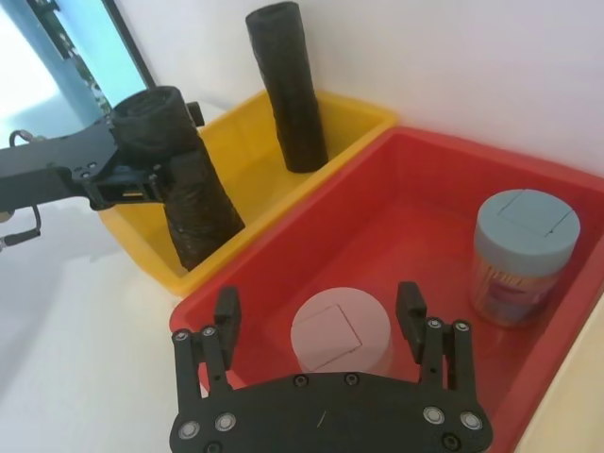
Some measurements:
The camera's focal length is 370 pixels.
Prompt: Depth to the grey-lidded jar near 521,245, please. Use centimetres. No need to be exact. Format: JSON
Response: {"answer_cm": 19}

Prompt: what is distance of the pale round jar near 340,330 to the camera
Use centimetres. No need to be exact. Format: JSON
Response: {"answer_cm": 18}

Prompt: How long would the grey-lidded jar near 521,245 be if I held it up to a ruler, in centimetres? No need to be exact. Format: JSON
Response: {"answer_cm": 9}

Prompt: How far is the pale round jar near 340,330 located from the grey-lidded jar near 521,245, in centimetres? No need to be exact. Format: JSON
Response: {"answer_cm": 10}

